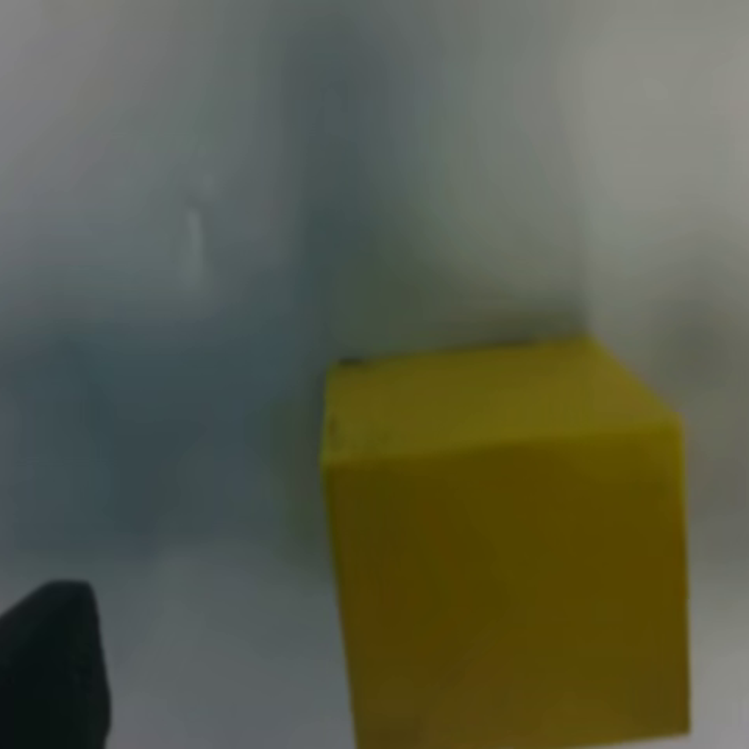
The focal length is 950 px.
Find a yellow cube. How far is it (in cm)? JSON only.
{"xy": [507, 539], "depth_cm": 12.1}
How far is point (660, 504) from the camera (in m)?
0.121
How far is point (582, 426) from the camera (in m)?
0.121
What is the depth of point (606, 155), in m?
0.154
